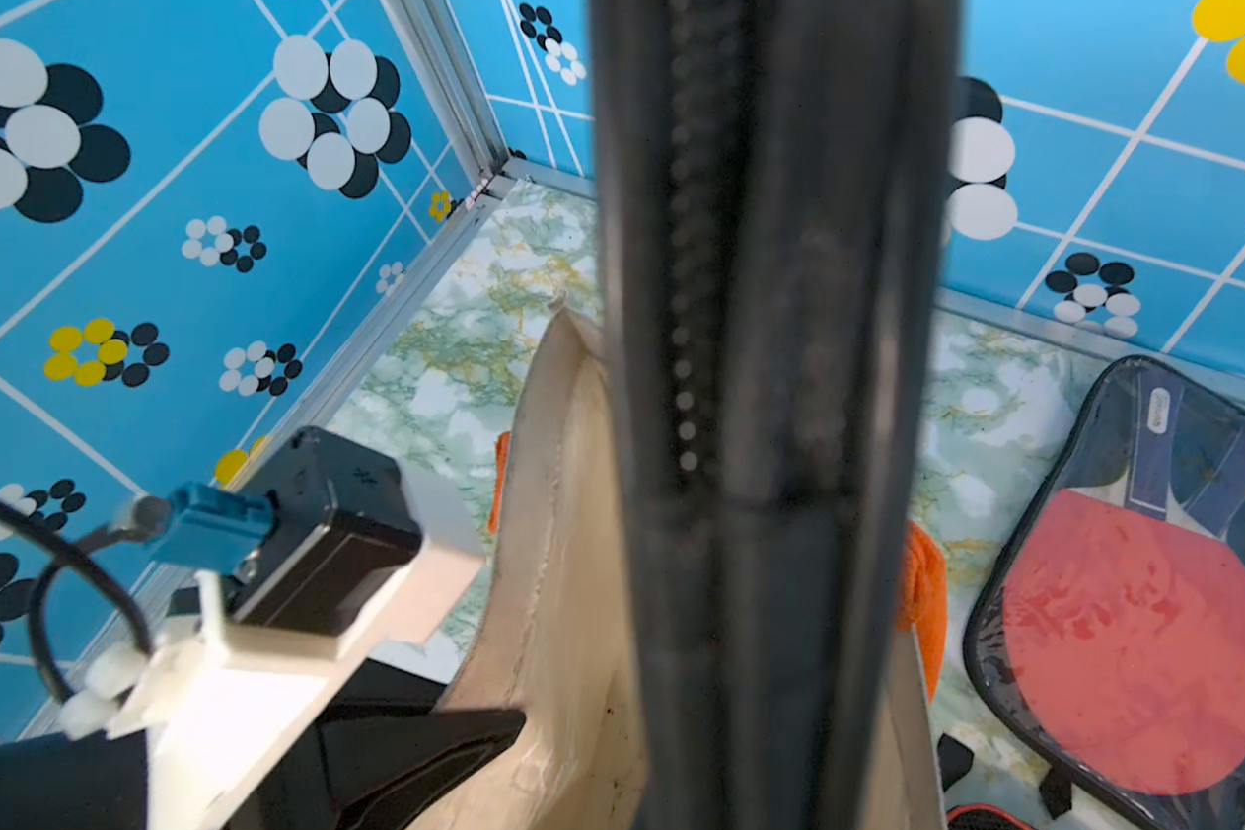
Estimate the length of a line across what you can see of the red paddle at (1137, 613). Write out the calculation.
Actual size ≈ 26.3 cm
Edges: (1127, 789), (1152, 372)
Size in pixels = √((1152 - 1127)² + (789 - 372)²) = 418 px
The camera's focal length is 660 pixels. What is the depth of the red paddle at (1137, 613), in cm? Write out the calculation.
Distance = focal length · actual size / size in pixels = 660 · 26.3 / 418 = 41.5 cm
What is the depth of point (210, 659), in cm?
14.0
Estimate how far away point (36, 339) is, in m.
0.432
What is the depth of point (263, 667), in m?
0.141
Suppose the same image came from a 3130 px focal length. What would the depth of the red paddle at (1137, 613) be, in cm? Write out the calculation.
Distance = focal length · actual size / size in pixels = 3130 · 26.3 / 418 = 196.9 cm
